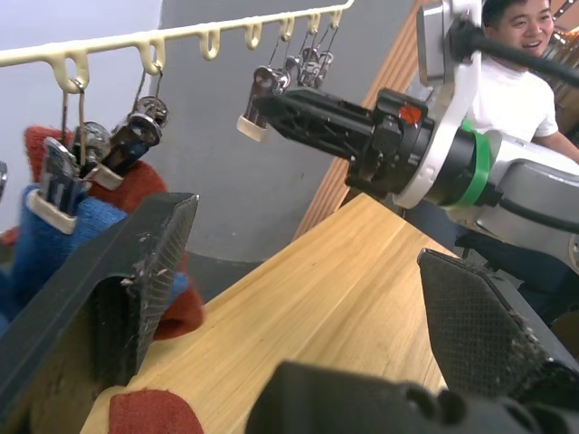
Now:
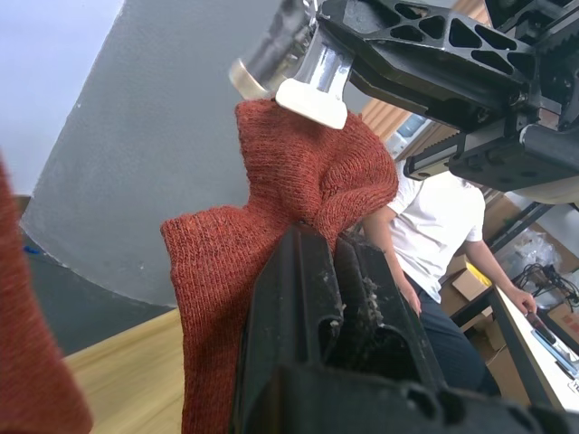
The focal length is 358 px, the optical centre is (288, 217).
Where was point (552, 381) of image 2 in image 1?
out of view
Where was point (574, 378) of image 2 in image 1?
out of view
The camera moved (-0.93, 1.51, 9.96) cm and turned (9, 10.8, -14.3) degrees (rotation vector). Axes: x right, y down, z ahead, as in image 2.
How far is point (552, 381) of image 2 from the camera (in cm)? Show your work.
Same point in image 1: out of view, so can't triangulate
Estimated depth ≈ 84.8 cm
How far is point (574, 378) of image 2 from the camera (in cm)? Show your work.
Same point in image 1: out of view, so can't triangulate
Estimated depth ≈ 96.5 cm
